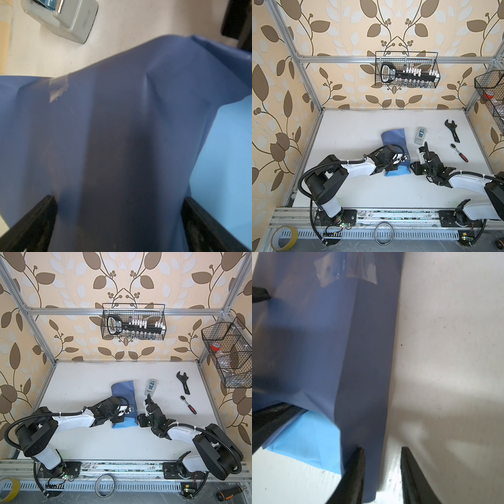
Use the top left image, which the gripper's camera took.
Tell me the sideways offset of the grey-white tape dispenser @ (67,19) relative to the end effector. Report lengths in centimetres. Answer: left by 6 centimetres
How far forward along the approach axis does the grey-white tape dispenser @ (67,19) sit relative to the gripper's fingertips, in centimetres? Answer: 15 centimetres
